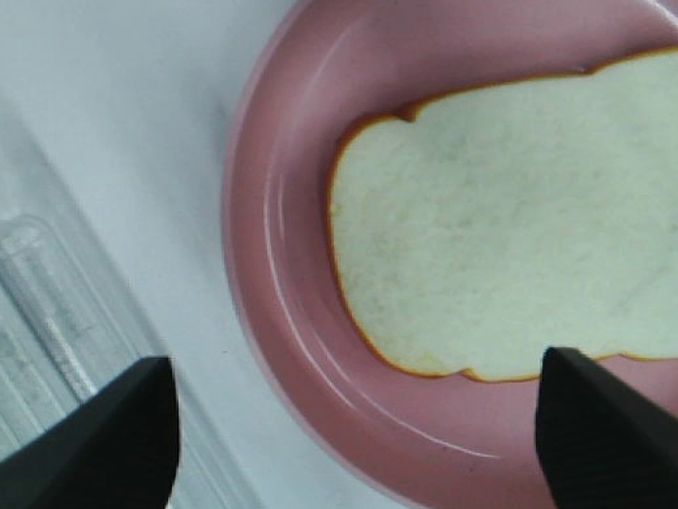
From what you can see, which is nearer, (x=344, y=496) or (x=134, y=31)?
(x=134, y=31)

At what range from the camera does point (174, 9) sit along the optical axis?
22.8cm

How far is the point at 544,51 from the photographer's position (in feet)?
0.734

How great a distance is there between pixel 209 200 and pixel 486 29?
0.117 meters

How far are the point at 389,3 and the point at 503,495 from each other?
0.178 metres

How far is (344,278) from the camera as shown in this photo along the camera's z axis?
21.7 centimetres

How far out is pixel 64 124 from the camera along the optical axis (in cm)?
23.4

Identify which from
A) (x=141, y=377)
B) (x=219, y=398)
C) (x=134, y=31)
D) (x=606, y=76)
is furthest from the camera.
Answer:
(x=219, y=398)

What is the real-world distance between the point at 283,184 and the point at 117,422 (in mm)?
140

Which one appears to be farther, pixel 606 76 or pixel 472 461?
pixel 472 461

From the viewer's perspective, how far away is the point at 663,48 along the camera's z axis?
21.4 cm

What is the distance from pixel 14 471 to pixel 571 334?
0.182 m

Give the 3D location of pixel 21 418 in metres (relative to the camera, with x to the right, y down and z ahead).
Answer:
(-0.120, 0.062, 0.251)

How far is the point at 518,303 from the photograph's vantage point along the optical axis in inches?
8.54

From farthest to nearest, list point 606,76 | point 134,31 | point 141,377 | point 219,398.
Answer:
point 219,398 → point 134,31 → point 606,76 → point 141,377

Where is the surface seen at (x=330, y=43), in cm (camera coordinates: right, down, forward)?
(-0.3, -7.1, 21.5)

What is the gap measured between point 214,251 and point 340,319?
54mm

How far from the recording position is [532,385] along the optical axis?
242 mm

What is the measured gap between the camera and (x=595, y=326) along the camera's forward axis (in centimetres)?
21.9

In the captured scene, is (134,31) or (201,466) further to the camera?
(201,466)

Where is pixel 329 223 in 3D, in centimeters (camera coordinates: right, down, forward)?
(-0.3, -1.0, 21.8)

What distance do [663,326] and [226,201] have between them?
0.503 feet

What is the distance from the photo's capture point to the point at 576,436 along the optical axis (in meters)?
0.104
